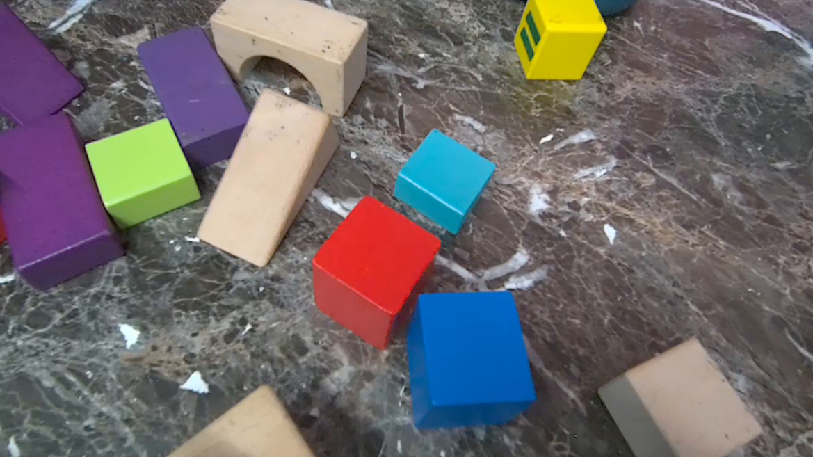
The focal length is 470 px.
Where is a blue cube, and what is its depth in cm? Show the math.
Location: (446, 174)
Opposite edges: (408, 160), (476, 200)
Size in the image = sqrt((476 - 408)^2 + (200 - 160)^2) = 79 px
Physical size: about 3.0 cm
Depth = focal length * physical size / size in the image = 470 * 3.0 / 79 = 17.8 cm
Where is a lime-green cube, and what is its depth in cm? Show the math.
Location: (140, 165)
Opposite edges: (126, 132), (158, 215)
Size in the image = sqrt((158 - 126)^2 + (215 - 132)^2) = 89 px
Physical size: about 3.2 cm
Depth = focal length * physical size / size in the image = 470 * 3.2 / 89 = 16.9 cm
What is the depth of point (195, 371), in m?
0.150
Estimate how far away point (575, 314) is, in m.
0.171
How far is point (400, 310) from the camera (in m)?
0.137
